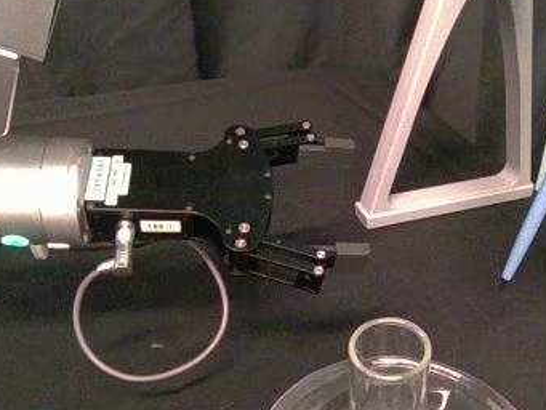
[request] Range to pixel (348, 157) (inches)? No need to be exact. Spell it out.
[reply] Fifteen inches
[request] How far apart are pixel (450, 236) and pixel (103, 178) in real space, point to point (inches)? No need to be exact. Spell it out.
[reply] Eleven inches
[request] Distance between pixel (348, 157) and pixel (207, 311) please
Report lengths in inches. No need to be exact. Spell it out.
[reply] Five inches
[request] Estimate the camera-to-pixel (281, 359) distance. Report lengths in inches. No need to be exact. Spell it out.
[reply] Fifteen inches
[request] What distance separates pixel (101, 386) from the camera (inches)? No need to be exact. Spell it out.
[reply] Fifteen inches
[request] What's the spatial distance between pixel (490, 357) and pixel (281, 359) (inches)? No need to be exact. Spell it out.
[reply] Five inches
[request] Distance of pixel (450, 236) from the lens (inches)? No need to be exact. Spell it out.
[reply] Twenty inches
